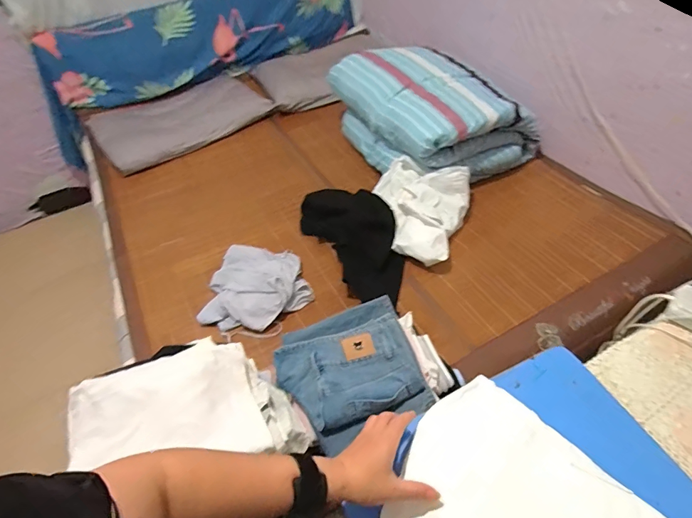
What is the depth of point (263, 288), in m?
1.111
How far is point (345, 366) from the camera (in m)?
0.774
